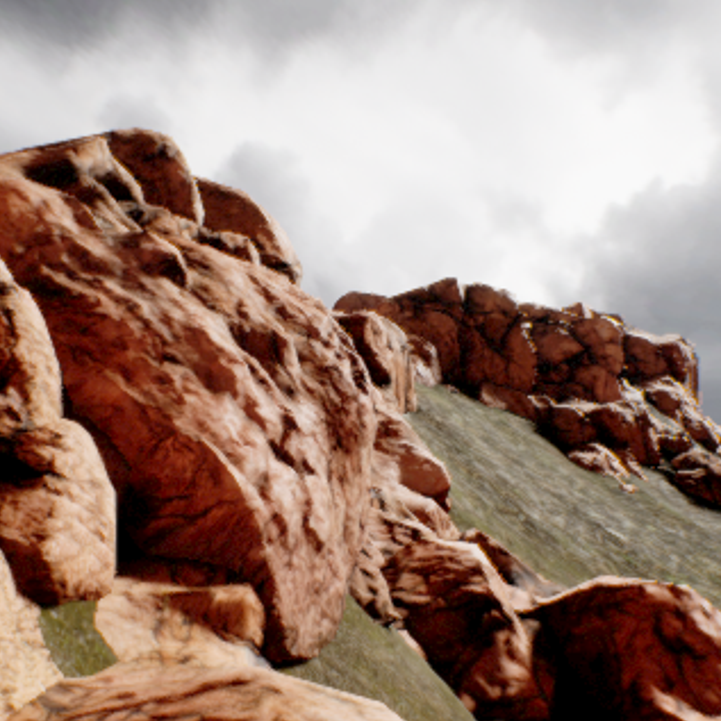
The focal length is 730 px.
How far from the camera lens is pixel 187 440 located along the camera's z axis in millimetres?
9850

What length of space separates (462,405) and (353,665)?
159ft

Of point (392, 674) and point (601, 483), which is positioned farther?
point (601, 483)

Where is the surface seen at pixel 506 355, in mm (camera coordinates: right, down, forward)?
(13359, -119, 68236)

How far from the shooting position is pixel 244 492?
9758 mm

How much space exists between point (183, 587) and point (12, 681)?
284cm

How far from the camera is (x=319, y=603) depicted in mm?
10651

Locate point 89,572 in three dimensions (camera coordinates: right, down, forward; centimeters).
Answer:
(-302, 238, 783)

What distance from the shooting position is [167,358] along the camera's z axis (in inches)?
424

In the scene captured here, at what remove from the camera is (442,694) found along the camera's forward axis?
463 inches

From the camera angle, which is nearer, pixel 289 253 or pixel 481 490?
pixel 289 253

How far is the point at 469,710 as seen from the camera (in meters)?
12.7

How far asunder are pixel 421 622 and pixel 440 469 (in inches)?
544

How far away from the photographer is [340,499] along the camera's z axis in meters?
12.2

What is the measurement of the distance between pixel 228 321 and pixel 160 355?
1801 mm

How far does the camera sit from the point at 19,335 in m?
9.09

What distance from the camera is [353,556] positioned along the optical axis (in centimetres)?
1247

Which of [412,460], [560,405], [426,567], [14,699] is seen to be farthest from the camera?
[560,405]

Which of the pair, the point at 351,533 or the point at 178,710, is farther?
the point at 351,533

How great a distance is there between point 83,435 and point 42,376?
943 millimetres

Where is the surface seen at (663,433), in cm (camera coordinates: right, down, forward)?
(2981, 753, 7286)

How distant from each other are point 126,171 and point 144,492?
7.47 m

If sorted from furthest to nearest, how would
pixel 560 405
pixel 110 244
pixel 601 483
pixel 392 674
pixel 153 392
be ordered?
pixel 560 405 > pixel 601 483 > pixel 110 244 > pixel 392 674 > pixel 153 392
